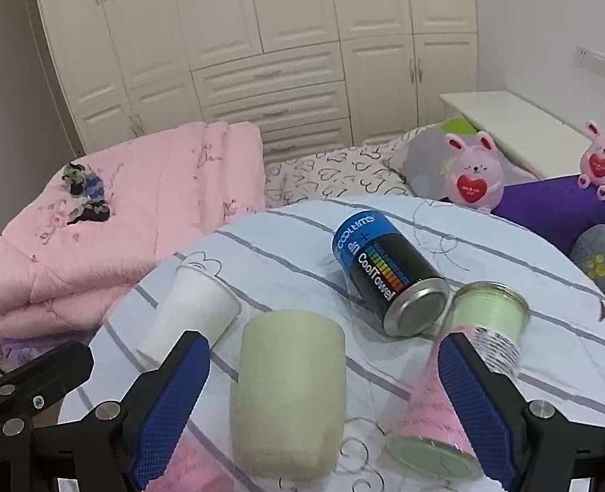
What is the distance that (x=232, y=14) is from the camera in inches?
60.01

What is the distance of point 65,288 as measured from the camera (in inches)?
30.21

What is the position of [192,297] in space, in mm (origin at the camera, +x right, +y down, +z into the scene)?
(-92, 43, 293)

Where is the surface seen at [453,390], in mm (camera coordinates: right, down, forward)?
(45, 44, 96)

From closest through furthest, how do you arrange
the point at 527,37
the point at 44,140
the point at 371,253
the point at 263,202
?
the point at 371,253
the point at 263,202
the point at 527,37
the point at 44,140

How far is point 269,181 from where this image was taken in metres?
1.470

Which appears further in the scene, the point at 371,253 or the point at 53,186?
the point at 53,186

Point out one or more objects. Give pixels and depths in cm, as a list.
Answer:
- pale green cup (291,394): 20.8 cm
- blue-and-black can (385,276): 27.9 cm
- striped cloth (552,312): 27.1 cm

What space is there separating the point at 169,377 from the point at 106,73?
210.1 cm

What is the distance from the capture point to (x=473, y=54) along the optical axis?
1.676 meters

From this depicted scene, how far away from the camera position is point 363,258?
305 millimetres

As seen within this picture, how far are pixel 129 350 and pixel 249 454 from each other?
20.3 centimetres

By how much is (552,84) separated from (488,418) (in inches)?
63.95

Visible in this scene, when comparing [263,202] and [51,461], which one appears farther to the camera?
[263,202]

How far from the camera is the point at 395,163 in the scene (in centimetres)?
134.1

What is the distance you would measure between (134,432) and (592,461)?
10.6 cm

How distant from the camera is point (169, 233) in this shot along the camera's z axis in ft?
2.772

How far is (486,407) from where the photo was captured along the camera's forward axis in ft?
0.246
